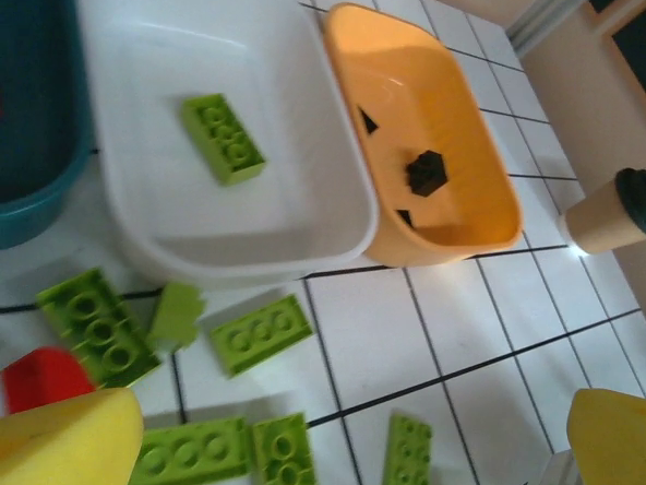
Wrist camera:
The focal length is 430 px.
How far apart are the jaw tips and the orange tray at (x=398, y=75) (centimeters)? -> 44.1
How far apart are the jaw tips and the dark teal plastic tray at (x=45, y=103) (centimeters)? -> 28.5
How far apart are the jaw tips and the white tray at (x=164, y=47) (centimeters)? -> 34.0
